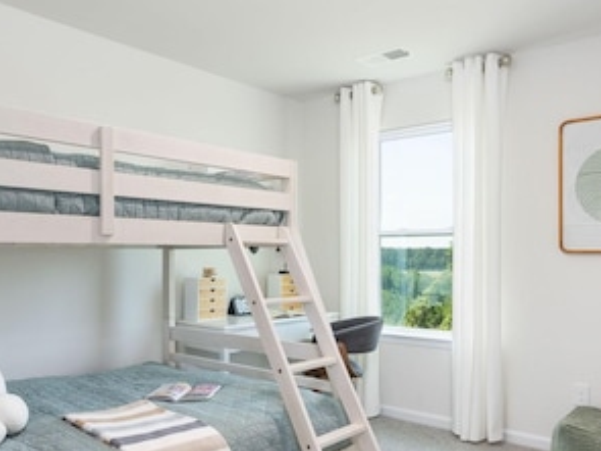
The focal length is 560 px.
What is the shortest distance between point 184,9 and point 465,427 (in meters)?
2.89

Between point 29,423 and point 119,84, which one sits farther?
point 119,84

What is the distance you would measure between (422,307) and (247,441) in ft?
7.62

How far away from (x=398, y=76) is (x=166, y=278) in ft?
6.94

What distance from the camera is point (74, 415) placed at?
2014 mm

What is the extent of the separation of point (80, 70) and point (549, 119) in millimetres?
2699

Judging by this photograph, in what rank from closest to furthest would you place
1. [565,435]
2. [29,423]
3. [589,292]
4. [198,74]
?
1. [29,423]
2. [565,435]
3. [589,292]
4. [198,74]

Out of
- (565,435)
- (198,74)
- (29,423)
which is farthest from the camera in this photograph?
(198,74)

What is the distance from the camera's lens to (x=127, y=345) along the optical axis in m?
3.34

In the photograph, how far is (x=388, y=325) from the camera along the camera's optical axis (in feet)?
13.4

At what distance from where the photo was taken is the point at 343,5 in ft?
9.46

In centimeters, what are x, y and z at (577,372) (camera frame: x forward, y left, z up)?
(319, -161, -86)

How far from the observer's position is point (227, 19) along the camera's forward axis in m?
3.07

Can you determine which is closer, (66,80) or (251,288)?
(251,288)

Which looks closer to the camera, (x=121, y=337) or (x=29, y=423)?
(x=29, y=423)

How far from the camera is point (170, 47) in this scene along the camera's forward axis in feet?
11.4

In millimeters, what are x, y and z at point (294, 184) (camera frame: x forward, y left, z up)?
(2561, 25, 174)

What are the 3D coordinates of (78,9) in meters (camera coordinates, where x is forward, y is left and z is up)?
(2.95, 1.12, 1.08)

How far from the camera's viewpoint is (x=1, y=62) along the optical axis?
287 centimetres

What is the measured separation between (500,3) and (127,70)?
210 cm

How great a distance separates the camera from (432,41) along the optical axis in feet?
11.0

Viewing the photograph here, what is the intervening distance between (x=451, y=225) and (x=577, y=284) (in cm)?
89

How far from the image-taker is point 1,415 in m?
1.80
